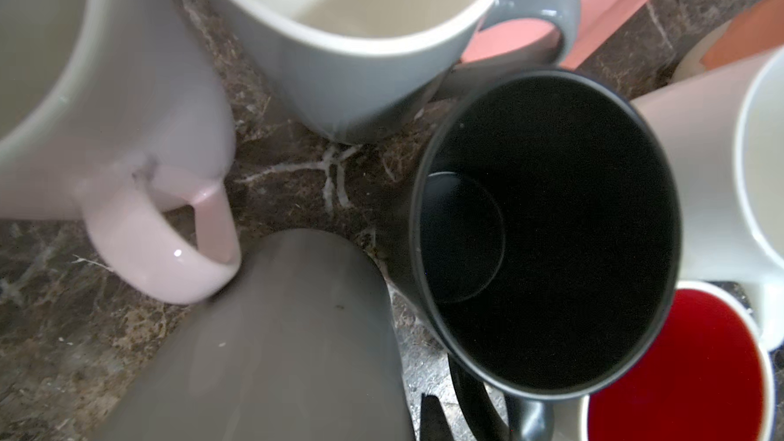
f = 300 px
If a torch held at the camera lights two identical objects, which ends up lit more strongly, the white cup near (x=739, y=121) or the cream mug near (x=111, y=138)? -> The cream mug
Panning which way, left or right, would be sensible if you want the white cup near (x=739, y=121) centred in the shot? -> Right
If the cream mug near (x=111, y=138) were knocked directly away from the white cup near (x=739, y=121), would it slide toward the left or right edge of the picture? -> Left
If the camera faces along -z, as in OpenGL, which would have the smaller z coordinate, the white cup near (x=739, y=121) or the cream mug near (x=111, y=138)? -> The white cup
